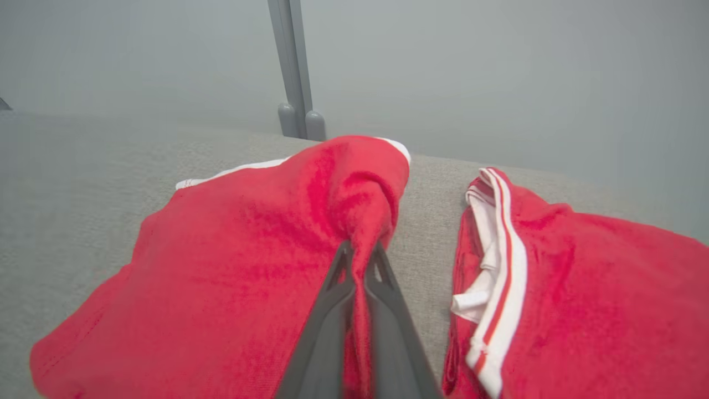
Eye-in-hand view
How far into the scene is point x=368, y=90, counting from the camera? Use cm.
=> 50.0 cm
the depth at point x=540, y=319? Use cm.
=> 13.7 cm
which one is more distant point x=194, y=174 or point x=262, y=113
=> point x=262, y=113
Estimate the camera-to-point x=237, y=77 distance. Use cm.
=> 55.4 cm
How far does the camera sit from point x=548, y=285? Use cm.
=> 14.9 cm
